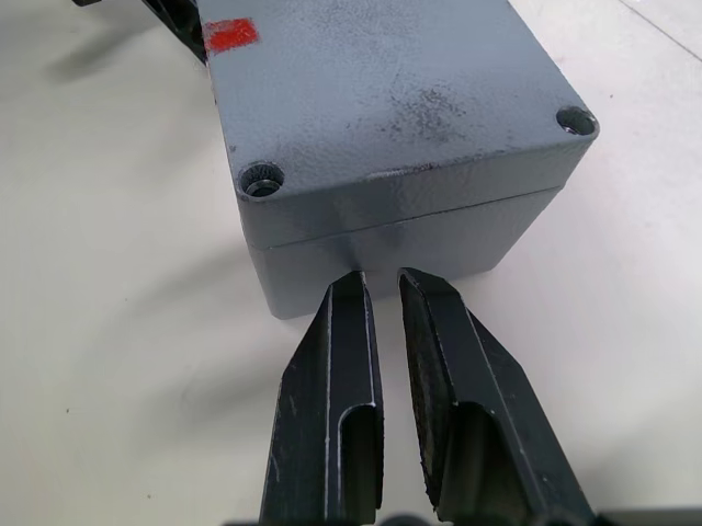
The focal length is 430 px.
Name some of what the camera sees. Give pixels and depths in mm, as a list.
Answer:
- lid (373, 110): 80 mm

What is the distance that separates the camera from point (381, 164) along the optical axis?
2.91 inches

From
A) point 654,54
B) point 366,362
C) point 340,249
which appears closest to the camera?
point 366,362

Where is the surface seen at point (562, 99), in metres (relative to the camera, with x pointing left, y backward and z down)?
(-0.043, -0.090, -0.034)

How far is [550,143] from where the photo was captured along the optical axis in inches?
3.35

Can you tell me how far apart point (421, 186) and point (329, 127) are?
0.065 feet

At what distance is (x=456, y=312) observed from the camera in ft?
0.245

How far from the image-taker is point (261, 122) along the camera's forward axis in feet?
0.255

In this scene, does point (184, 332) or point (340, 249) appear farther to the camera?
point (184, 332)

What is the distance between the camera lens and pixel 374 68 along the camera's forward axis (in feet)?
0.280

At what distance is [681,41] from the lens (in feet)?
0.631

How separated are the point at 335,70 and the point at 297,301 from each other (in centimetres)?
5.5

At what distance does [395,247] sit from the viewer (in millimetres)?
95

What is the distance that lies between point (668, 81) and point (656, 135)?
36 mm

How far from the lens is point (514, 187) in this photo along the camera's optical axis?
0.089m

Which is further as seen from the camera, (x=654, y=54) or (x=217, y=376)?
(x=654, y=54)

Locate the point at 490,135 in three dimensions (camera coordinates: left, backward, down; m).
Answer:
(-0.024, -0.078, -0.023)

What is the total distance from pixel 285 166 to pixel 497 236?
5.7 cm
